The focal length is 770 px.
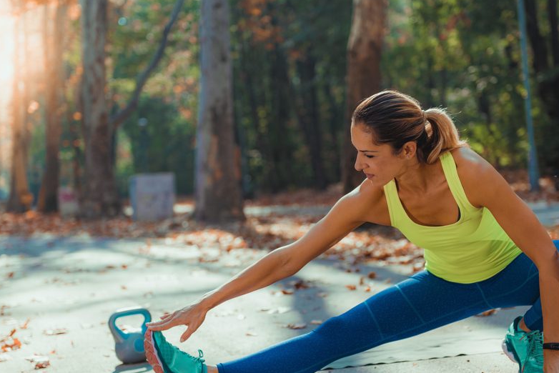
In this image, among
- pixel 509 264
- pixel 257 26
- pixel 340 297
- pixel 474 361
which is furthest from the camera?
pixel 257 26

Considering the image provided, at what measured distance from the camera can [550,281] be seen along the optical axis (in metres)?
3.35

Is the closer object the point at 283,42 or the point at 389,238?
the point at 389,238

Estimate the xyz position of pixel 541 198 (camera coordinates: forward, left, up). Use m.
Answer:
(17.03, -5.82, -0.26)

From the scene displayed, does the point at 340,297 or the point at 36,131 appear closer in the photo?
the point at 340,297

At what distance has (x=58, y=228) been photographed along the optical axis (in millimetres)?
21635

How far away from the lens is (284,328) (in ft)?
19.6

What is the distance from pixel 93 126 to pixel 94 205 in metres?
2.21

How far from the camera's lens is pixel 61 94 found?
101ft

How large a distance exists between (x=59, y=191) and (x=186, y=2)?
9704 millimetres

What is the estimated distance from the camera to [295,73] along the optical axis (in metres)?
37.9

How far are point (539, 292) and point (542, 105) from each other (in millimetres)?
19753

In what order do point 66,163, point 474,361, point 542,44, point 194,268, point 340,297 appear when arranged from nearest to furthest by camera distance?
point 474,361 < point 340,297 < point 194,268 < point 542,44 < point 66,163

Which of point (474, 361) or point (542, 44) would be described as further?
point (542, 44)

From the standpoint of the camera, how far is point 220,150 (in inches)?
646

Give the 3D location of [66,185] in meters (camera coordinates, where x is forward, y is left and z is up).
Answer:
(60.92, 16.59, 0.08)

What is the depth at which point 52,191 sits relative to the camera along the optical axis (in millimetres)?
30487

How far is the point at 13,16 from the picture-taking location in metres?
23.6

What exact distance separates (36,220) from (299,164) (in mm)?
13254

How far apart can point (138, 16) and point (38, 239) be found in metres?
17.4

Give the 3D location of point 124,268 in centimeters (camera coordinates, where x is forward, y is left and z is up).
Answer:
(1095, 218, -115)

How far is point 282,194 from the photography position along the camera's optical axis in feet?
109

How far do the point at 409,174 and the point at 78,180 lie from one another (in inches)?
1103
